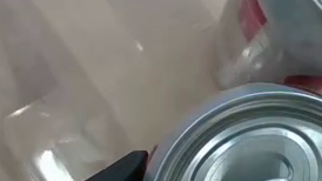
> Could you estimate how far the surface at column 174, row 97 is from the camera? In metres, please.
0.210m
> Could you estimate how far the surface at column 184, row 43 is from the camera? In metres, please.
0.215m
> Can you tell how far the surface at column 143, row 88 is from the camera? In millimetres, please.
211mm
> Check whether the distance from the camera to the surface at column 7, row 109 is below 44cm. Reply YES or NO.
YES
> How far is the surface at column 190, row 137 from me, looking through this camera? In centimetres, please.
7.8cm
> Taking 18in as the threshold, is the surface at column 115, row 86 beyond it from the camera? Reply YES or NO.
NO
